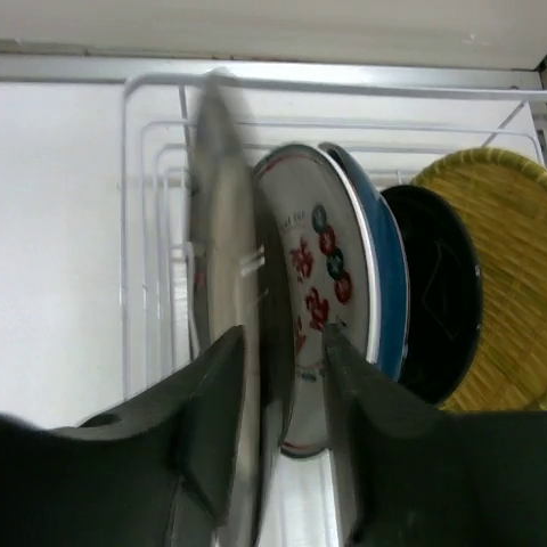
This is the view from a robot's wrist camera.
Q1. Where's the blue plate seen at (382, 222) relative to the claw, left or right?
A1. I'm going with right.

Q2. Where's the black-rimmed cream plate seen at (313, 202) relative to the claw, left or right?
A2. I'm going with right.

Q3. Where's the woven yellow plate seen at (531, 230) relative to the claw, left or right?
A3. I'm going with right.

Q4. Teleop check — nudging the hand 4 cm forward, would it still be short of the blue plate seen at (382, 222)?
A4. yes

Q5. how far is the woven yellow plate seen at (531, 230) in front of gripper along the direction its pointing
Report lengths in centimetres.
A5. Approximately 10.0 cm.

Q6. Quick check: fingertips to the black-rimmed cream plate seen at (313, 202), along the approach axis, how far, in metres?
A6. About 0.106 m.

